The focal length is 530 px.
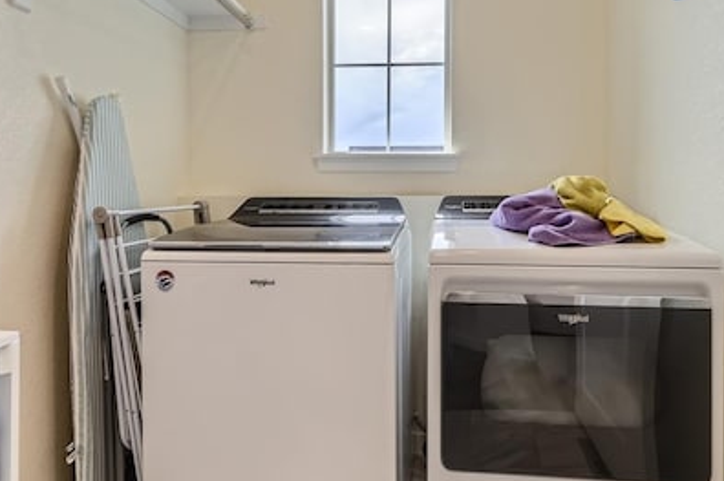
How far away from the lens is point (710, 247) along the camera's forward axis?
4.39 feet

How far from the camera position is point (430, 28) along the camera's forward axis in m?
2.30

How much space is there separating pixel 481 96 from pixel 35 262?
5.61ft

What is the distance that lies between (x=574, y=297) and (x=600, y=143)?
120cm

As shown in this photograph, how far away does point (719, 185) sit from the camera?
1.28 metres

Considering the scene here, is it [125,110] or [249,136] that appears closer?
[125,110]

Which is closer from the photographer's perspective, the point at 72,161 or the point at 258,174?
the point at 72,161

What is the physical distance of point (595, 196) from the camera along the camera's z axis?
142cm

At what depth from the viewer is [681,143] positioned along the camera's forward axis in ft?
4.91

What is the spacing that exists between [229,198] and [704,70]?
1.80 m

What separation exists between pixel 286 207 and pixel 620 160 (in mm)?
1348

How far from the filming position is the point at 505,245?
4.31ft

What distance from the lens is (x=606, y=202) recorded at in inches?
55.6

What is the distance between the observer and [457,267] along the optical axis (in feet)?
4.22

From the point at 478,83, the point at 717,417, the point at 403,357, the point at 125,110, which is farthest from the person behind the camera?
the point at 478,83

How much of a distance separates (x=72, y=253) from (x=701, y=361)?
1.57 metres

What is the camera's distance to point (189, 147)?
7.79ft

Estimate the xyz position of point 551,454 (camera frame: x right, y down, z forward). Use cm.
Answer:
(44, 49, 129)

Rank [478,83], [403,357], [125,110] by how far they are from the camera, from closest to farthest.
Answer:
1. [403,357]
2. [125,110]
3. [478,83]

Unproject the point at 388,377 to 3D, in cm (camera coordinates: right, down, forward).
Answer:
(7, 33, 134)

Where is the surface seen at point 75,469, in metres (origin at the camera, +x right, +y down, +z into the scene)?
(-0.79, 0.62, 1.59)

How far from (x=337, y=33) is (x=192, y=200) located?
3.25 feet
